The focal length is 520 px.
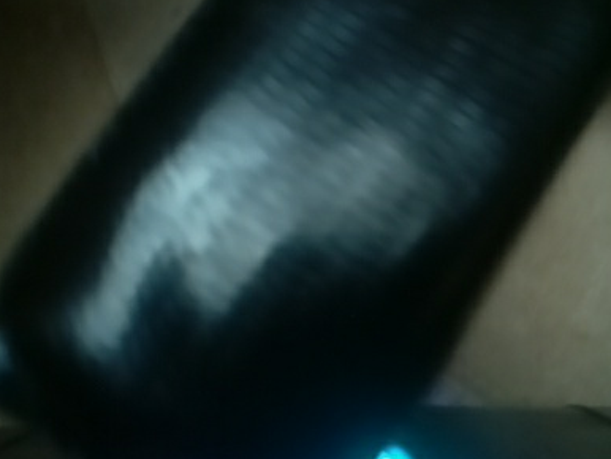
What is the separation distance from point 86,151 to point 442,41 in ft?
0.17

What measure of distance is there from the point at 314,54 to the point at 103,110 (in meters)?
0.03

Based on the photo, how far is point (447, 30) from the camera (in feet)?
0.24

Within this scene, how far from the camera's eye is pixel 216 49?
0.249 ft

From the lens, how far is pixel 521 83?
7.2 centimetres

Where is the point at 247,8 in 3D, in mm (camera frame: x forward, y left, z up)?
(76, 8, 32)

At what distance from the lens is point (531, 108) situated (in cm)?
7.1

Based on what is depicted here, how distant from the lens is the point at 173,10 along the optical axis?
77 mm

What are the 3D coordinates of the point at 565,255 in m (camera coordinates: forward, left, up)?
(0.069, -0.034, -0.003)

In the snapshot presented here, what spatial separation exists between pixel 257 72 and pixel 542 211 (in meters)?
0.04

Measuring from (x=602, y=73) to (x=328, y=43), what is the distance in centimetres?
3.7

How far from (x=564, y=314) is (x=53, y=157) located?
75 mm

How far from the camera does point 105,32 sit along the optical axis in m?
0.08

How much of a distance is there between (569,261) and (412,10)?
0.132ft

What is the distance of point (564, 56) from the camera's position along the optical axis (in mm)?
72

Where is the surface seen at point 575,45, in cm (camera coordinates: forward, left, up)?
(7.2, -3.7, 2.5)

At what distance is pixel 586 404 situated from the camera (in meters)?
0.07

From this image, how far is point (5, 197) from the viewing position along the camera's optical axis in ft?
0.25
